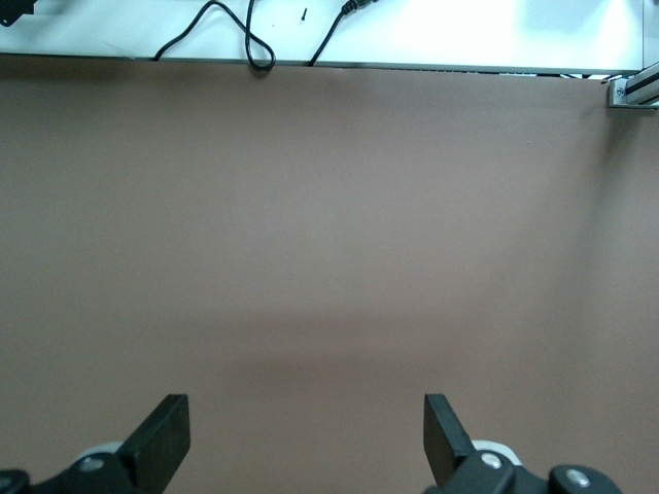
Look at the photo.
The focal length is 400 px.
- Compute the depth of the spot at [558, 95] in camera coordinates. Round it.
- Roughly 0.60 metres from the viewpoint.
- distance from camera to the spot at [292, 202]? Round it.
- 0.58 metres.
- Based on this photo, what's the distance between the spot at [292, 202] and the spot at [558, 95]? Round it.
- Close to 0.44 metres.
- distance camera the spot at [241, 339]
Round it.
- It's roughly 0.58 metres from the lens.
